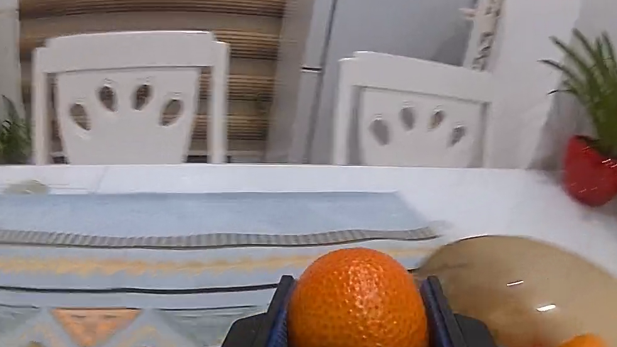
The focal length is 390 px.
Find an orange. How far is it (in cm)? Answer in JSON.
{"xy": [355, 310], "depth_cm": 9.0}
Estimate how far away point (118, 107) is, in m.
0.566
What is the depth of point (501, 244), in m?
0.355
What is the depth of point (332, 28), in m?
1.051
